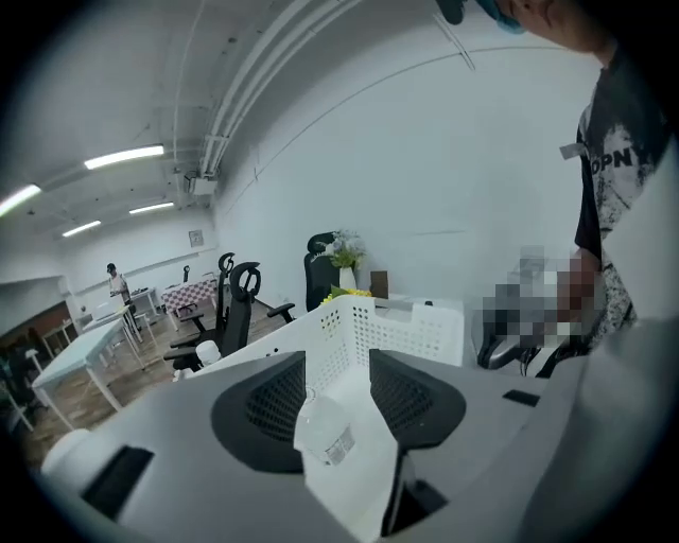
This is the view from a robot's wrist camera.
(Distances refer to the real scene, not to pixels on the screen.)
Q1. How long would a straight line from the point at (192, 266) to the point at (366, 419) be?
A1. Approximately 641.7cm

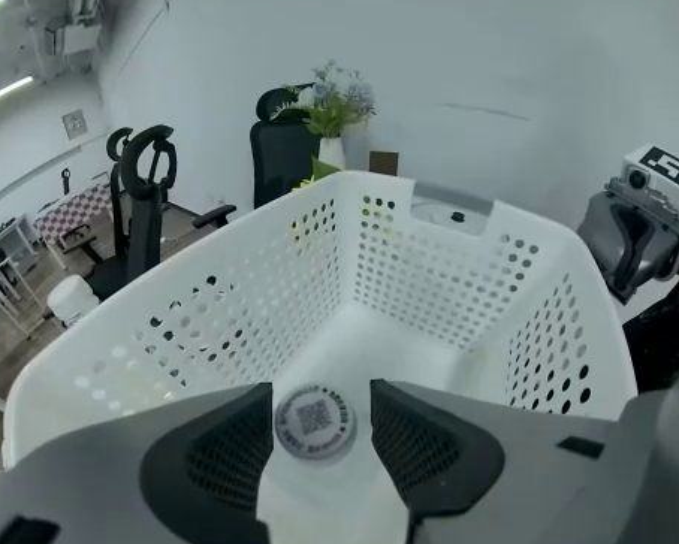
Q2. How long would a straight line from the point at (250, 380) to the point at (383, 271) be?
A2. Approximately 20.9cm

